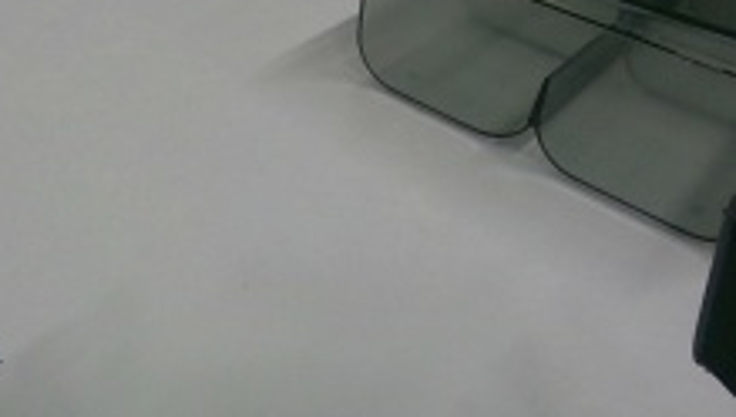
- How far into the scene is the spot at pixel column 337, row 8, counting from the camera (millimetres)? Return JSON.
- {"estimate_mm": 270}
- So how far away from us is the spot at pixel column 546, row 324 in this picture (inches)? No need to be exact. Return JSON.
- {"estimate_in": 7}
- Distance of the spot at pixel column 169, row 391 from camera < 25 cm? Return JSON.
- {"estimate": true}
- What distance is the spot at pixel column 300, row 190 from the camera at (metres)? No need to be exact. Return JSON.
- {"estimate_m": 0.19}
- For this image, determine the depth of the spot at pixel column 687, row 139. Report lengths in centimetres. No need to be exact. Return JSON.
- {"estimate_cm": 18}
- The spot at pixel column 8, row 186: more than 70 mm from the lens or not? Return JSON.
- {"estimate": true}
